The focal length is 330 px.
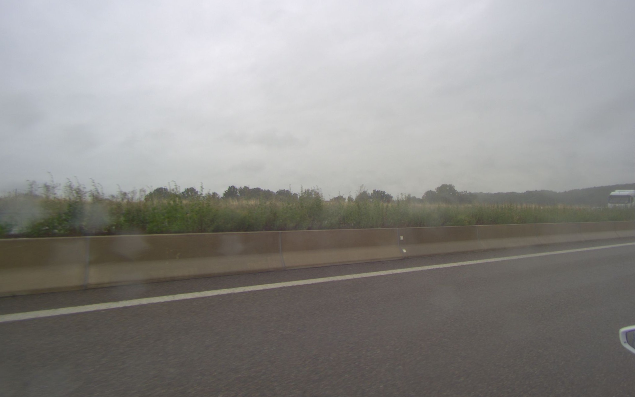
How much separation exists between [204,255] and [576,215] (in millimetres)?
16450

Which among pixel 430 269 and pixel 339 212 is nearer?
pixel 430 269

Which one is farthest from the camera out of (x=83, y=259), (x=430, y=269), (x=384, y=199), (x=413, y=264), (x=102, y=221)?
(x=384, y=199)

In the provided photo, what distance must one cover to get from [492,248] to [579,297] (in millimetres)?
5403

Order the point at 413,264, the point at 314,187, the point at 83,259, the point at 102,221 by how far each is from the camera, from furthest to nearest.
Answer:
the point at 314,187, the point at 413,264, the point at 102,221, the point at 83,259

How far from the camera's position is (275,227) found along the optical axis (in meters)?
7.52

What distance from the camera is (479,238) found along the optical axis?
35.3 feet

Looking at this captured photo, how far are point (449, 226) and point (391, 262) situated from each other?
309 centimetres

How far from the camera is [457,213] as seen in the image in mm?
10988

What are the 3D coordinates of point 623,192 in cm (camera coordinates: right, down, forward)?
(4276, -120, 4579)

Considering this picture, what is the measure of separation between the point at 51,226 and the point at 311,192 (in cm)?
557

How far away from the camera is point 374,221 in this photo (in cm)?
915

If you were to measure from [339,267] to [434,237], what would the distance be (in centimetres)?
383

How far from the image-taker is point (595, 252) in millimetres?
10023

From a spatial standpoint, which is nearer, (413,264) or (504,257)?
(413,264)

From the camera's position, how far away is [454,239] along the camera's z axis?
10128mm

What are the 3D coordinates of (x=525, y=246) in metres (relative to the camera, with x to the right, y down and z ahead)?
(7.02, 1.50, 11.13)

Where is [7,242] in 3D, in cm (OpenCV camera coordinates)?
(-479, 60, 498)

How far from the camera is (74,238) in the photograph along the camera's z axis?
5.43 metres

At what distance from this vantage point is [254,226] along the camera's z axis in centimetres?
734

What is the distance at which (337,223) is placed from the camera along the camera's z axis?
916 cm

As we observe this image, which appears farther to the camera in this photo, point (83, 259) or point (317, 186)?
point (317, 186)

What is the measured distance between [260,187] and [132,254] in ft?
9.67
